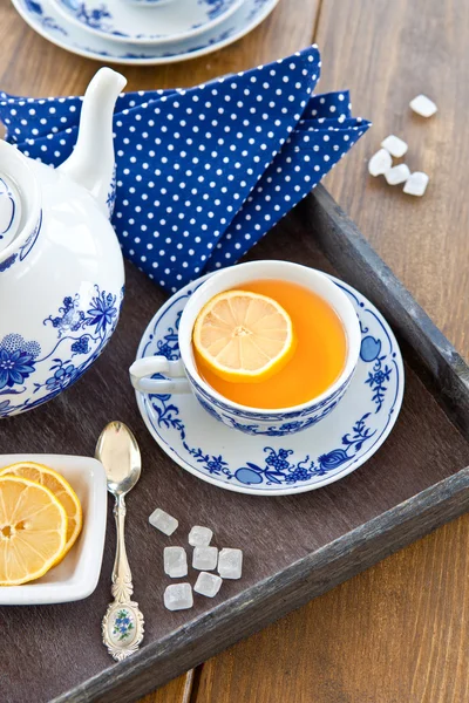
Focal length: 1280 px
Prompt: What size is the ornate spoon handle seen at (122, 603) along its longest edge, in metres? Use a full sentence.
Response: At its longest, the ornate spoon handle seen at (122, 603) measures roughly 0.085m.

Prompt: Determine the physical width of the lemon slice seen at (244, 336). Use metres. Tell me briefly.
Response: Measured across, the lemon slice seen at (244, 336) comes to 0.056m.

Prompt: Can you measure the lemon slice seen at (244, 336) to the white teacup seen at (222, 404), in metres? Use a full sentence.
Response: The distance of the lemon slice seen at (244, 336) from the white teacup seen at (222, 404) is about 0.047m.

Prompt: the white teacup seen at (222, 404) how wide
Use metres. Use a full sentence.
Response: Side to side, the width of the white teacup seen at (222, 404) is about 0.094m.

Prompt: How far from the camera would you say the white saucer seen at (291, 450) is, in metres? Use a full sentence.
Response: The z-distance from the camera to the white saucer seen at (291, 450) is 0.714m.

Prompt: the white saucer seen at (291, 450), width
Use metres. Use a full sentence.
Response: The breadth of the white saucer seen at (291, 450) is about 0.141m.

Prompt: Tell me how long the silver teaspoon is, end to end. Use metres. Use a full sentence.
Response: In the real world, the longest dimension of the silver teaspoon is about 0.126m.

